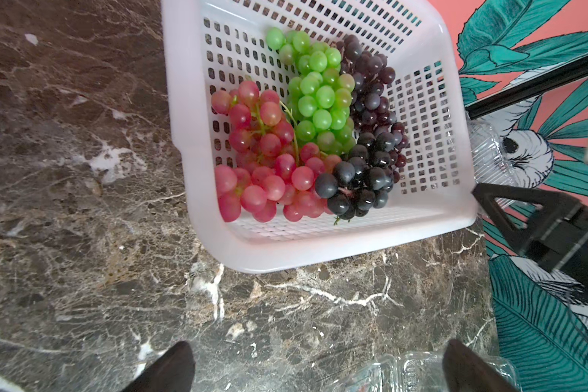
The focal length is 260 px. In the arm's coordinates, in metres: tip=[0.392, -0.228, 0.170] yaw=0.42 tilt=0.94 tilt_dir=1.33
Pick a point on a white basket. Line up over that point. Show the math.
White basket: pixel (216, 21)
Going straight down, the gripper lands at: (197, 310)
Offset right in the image ≈ -0.010 m, after correcting for the viewing angle (in raw pixels, the point is right of the landing spot)
Offset up in the image ≈ 0.248 m
Image right, in the arm's axes = (cos(yaw), sin(yaw)) = (cos(0.42), sin(0.42)) = (0.913, 0.408)
Image up, in the arm's axes = (-sin(yaw), cos(yaw)) = (-0.408, 0.913)
Move = offset right * image right + offset up * image up = -0.010 * (0.913, 0.408) + 0.248 * (-0.408, 0.913) = (-0.110, 0.222) m
Target = tip + move = (0.392, -0.228) + (-0.110, 0.222) = (0.282, -0.006) m
Distance to move = sqrt((-0.110)^2 + 0.222^2) = 0.248 m
Already lined up (within 0.02 m)? 0.248 >= 0.02, so no
